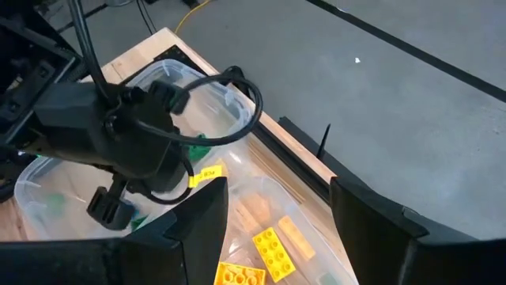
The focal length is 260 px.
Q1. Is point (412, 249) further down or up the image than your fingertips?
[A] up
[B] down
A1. [B] down

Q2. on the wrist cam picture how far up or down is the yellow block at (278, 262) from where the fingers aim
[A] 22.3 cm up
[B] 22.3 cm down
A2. [B] 22.3 cm down

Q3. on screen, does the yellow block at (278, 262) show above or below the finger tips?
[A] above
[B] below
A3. [B] below

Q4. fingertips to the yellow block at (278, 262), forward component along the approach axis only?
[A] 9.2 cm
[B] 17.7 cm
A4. [B] 17.7 cm

